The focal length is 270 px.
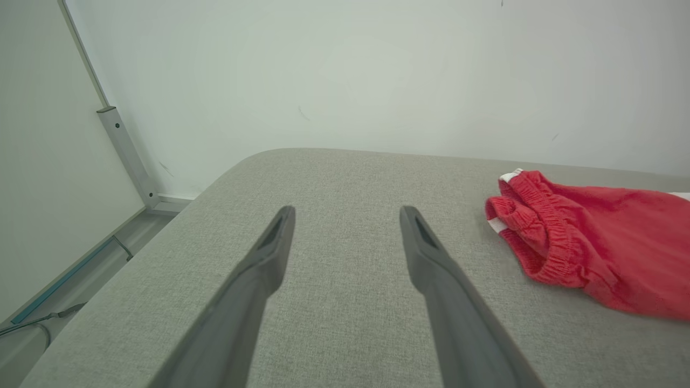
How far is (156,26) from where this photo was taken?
0.541 metres

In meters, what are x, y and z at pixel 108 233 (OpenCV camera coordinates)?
(-0.590, 0.117, 0.635)

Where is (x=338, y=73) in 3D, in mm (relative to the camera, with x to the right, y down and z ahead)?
(-12, -234, 541)

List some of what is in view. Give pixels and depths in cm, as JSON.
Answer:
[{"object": "elastic waistband", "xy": [533, 236], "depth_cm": 21.5}]

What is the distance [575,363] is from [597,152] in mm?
576

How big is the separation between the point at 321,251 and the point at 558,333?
0.637ft

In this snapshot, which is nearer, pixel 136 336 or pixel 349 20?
pixel 136 336

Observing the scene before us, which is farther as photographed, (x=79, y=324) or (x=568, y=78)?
(x=568, y=78)

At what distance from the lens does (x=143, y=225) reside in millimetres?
755

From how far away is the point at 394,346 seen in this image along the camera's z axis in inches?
7.14

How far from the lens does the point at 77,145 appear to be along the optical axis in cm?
55.0

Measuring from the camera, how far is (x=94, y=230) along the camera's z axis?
0.602 meters

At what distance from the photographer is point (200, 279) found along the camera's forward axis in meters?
0.235

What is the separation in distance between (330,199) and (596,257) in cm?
24.9

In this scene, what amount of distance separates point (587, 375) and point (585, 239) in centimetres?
9.6

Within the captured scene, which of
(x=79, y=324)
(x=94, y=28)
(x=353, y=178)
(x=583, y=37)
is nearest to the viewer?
(x=79, y=324)

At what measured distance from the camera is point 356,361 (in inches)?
6.90

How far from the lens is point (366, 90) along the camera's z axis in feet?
1.801
